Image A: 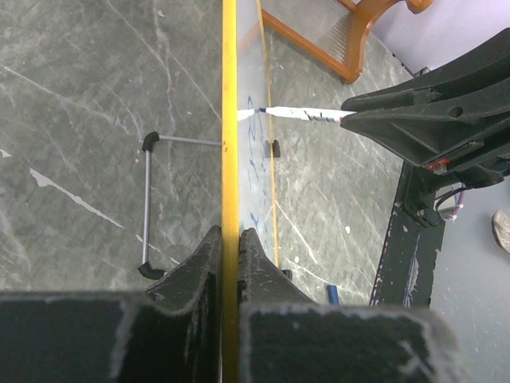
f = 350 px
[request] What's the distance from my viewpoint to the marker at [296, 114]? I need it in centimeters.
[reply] 28.6 centimeters
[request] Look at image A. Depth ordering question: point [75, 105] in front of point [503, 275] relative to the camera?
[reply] yes
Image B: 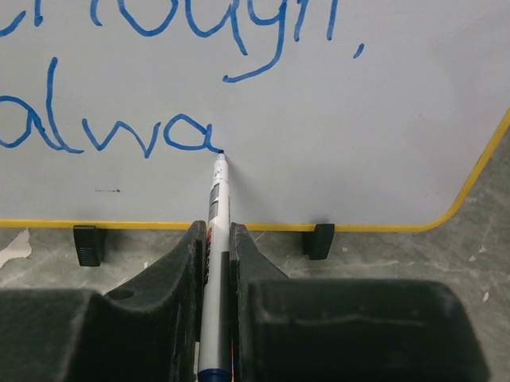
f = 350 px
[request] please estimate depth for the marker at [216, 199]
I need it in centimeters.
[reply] 16.1 centimeters
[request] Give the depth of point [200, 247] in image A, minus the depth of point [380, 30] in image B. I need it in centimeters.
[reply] -6.0 centimeters
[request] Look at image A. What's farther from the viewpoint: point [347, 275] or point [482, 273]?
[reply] point [482, 273]
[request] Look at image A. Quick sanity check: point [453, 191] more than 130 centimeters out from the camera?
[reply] no
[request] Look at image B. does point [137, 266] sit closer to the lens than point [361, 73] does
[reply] no
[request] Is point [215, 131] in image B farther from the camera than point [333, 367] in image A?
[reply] yes
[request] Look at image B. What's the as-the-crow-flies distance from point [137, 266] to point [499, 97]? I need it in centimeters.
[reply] 25.1 centimeters
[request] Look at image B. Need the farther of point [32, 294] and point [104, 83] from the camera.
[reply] point [104, 83]
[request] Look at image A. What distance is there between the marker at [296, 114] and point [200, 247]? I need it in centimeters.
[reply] 19.6 centimeters
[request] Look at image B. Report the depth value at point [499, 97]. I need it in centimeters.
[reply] 20.7 centimeters
